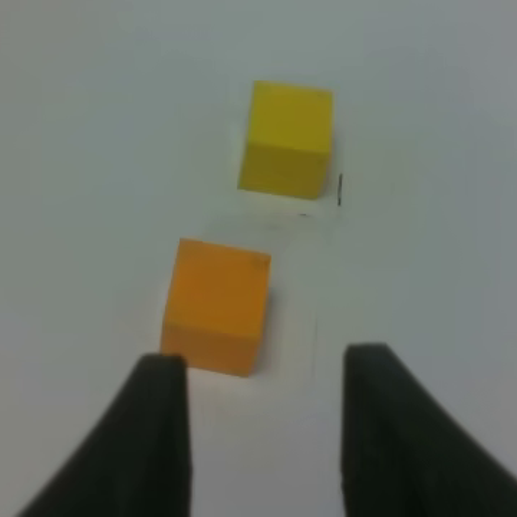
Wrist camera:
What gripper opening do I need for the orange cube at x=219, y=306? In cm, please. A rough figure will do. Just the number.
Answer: 4
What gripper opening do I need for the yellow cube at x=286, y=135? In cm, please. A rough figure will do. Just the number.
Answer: 4
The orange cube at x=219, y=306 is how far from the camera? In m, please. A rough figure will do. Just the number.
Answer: 0.35
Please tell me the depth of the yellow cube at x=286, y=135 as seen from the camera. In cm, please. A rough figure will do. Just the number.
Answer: 41
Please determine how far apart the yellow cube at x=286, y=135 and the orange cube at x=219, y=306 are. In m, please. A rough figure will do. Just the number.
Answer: 0.10
